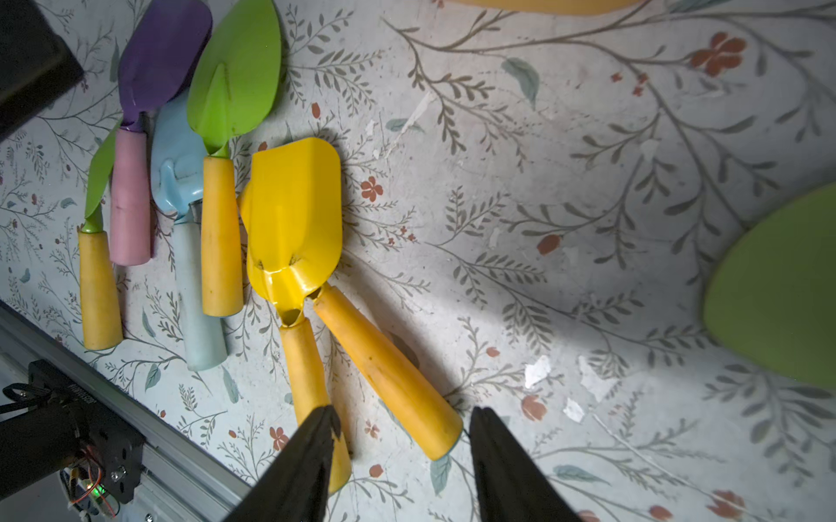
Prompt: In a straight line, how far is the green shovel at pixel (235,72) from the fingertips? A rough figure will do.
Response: 212 mm

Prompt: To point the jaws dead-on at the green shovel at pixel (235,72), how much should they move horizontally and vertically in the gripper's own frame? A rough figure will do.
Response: left: 109 mm, up: 102 mm

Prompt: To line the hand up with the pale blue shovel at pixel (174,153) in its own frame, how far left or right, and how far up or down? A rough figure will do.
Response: left: 174 mm, up: 54 mm

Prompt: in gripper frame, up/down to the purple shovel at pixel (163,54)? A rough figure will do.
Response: up: 116 mm

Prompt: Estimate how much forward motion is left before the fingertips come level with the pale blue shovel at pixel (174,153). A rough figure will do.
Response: 164 mm

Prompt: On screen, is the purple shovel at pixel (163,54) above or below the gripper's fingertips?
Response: above

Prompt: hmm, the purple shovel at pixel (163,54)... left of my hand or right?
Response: left

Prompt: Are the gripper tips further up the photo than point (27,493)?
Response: yes

